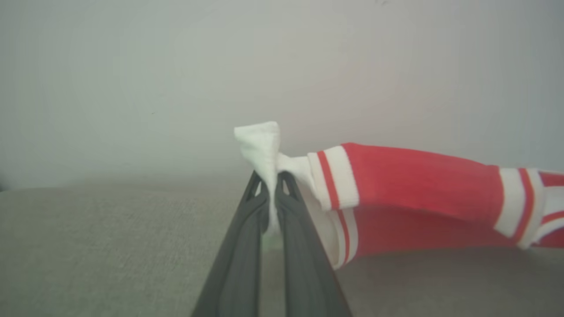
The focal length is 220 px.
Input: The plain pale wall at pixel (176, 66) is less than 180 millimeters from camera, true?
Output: No.
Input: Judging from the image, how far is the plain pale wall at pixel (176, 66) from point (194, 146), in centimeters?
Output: ~14.0 centimeters.
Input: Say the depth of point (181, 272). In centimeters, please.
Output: ~18.4 centimeters.
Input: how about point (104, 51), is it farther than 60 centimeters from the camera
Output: No.
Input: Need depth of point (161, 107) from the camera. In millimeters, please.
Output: ~361 millimeters.
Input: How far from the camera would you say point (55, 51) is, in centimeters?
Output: ~31.0 centimeters.
